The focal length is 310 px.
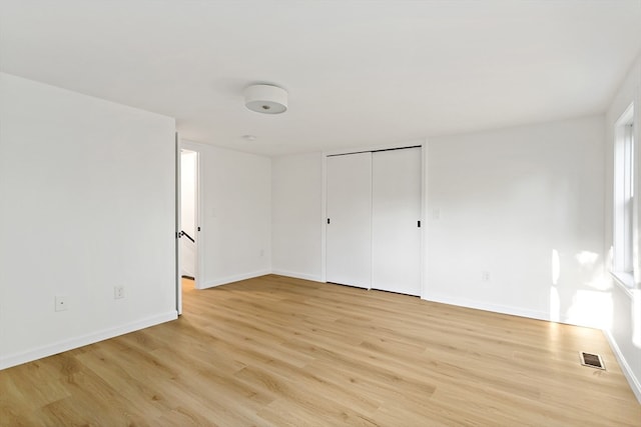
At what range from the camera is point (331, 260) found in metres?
5.28

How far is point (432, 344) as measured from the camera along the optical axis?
9.29 feet

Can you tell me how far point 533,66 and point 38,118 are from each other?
12.3 ft

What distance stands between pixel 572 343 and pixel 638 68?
231 cm

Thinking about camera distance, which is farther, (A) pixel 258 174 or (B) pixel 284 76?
(A) pixel 258 174

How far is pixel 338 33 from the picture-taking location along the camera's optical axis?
5.71ft

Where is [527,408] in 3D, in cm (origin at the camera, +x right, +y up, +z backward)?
(127, -120, -191)

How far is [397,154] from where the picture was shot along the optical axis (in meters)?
4.59

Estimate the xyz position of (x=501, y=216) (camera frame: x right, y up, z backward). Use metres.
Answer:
(2.17, -0.04, -3.73)

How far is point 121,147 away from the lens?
3.00 metres

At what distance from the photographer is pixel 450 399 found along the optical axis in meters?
2.01

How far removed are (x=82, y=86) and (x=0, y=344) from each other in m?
2.07

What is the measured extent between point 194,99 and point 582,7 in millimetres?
2736

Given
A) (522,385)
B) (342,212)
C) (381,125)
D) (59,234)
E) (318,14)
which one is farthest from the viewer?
(342,212)

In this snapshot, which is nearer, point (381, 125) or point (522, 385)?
point (522, 385)

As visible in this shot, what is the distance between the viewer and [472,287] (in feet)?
12.9

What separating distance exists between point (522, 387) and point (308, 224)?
12.6 feet

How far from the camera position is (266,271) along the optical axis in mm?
5840

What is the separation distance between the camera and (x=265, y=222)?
19.1ft

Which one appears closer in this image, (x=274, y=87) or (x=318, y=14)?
(x=318, y=14)

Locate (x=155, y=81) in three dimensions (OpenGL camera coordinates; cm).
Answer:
(-128, 103, -242)

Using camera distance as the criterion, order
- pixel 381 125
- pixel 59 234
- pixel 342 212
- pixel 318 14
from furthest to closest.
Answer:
pixel 342 212, pixel 381 125, pixel 59 234, pixel 318 14

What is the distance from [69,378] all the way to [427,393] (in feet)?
8.23
